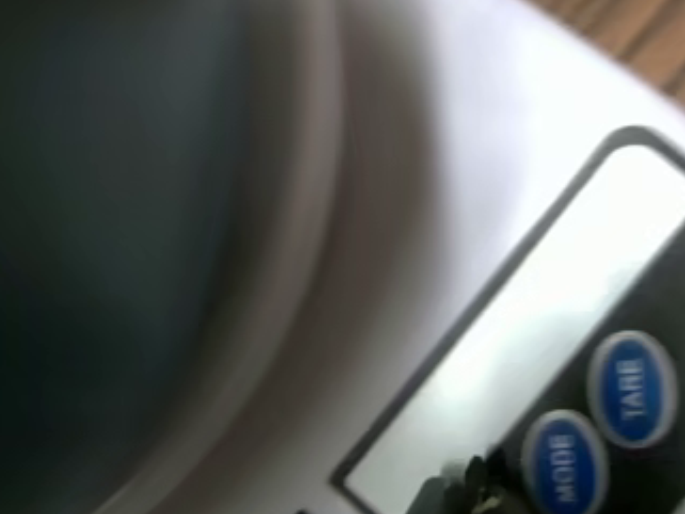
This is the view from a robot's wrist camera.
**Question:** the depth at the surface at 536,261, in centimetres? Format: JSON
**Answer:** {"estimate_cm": 9.4}

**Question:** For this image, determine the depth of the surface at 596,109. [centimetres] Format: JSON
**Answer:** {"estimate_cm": 9.2}

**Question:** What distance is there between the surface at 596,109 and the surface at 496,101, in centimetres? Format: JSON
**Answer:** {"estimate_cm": 1.5}

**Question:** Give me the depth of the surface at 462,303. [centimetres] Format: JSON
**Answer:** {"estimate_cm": 9.7}

